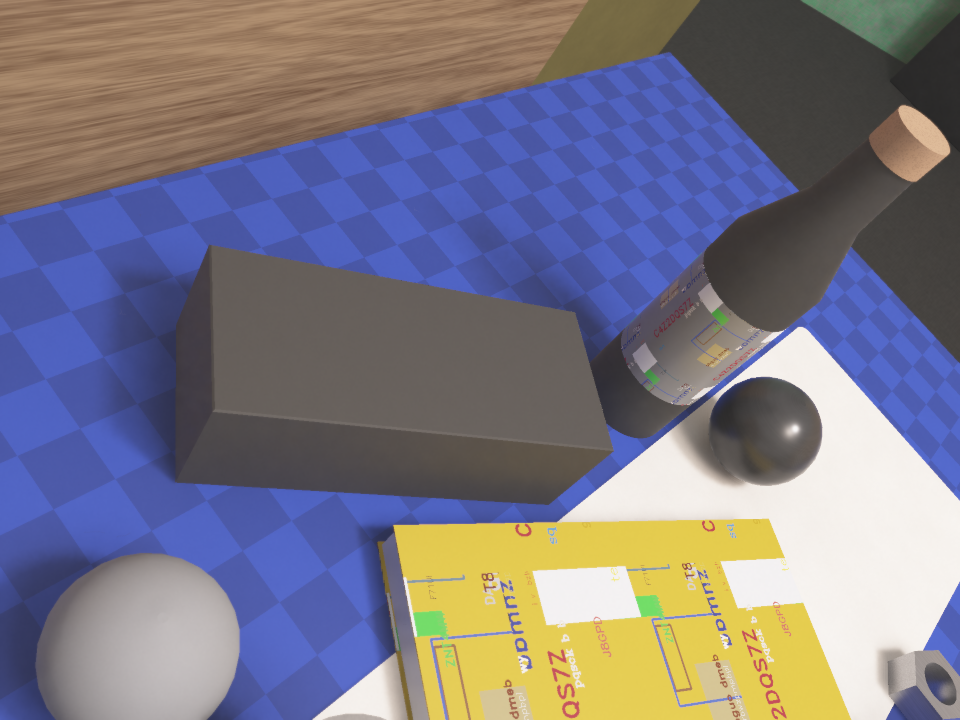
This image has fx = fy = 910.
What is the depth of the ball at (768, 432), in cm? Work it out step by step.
True size ≈ 6.4 cm
Endpoints: (714, 406), (815, 456)
Size in the image = sqrt((815 - 714)^2 + (456 - 406)^2) = 113 px
Depth = focal length * true size / size in the image = 910 * 6.4 / 113 = 51.5 cm
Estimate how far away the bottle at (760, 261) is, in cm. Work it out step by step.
True size ≈ 5.7 cm
Endpoints: (731, 225), (803, 314)
Size in the image = sqrt((803 - 731)^2 + (314 - 225)^2) = 114 px
Depth = focal length * true size / size in the image = 910 * 5.7 / 114 = 45.5 cm
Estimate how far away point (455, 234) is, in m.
0.576
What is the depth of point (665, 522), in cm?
49.5
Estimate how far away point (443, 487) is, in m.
0.447
